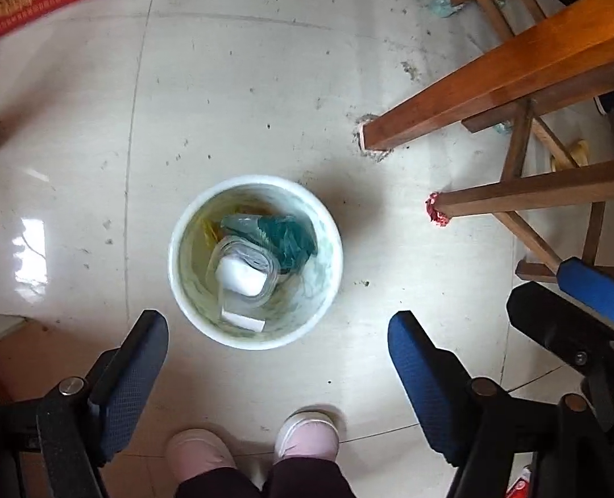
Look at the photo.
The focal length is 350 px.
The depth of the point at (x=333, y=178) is 57 centimetres.
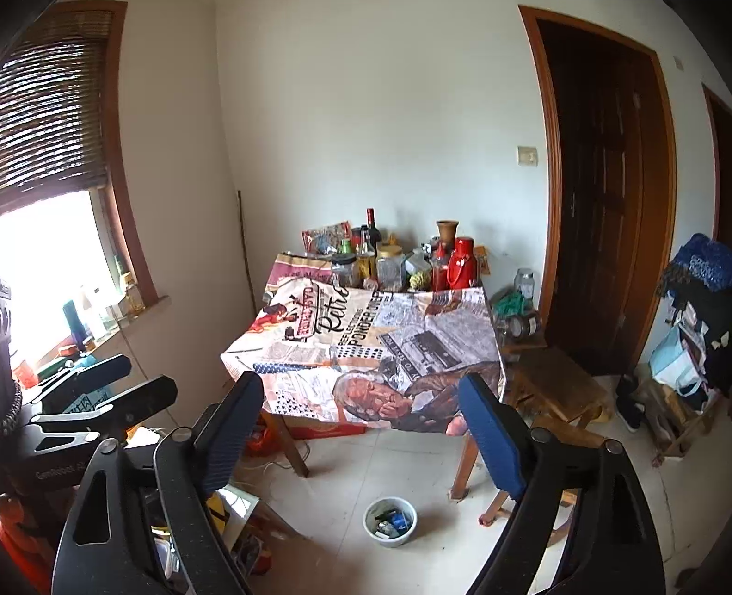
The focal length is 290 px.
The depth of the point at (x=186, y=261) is 108 centimetres.
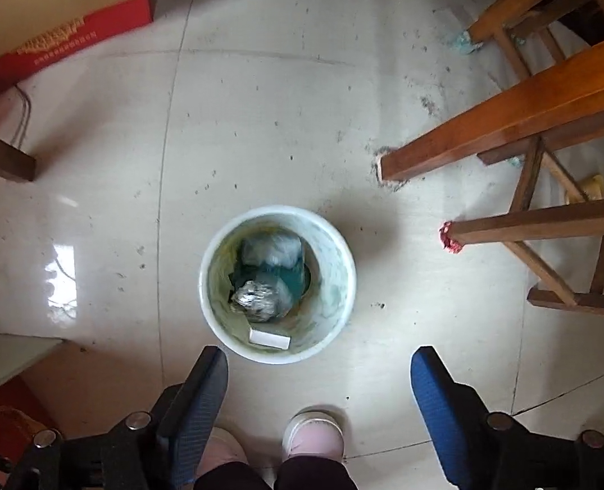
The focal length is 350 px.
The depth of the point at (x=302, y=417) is 56 centimetres.
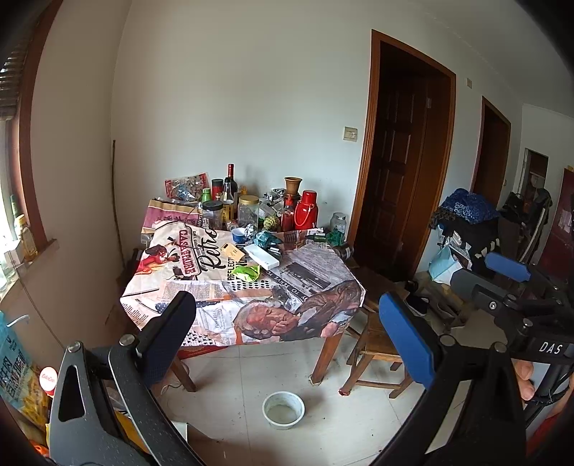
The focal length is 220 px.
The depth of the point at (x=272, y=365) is 111 centimetres.
